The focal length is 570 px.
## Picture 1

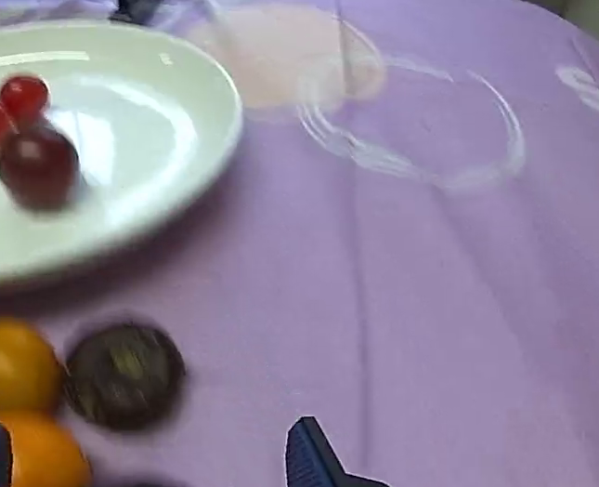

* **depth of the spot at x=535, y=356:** 9 in
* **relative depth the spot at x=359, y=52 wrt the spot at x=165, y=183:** 5 in
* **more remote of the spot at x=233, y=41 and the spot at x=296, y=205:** The spot at x=233, y=41
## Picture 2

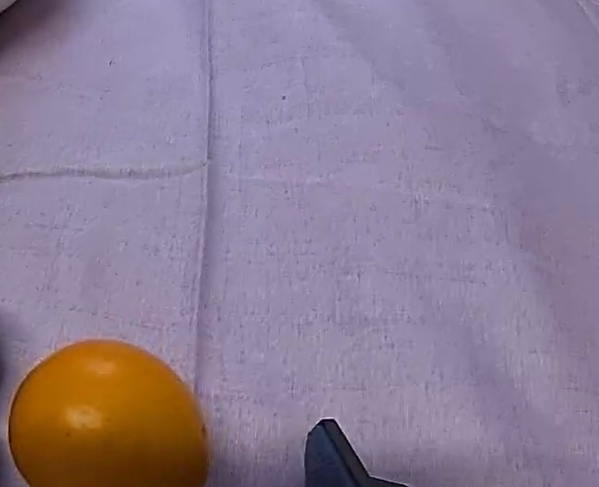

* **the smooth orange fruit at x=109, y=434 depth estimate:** 3 in
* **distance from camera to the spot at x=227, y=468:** 5 in
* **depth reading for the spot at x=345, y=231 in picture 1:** 11 in
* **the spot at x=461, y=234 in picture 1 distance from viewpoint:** 11 in
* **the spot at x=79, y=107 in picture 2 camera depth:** 7 in
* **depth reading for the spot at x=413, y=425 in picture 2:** 5 in
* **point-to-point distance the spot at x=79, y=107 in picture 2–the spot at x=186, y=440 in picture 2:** 5 in
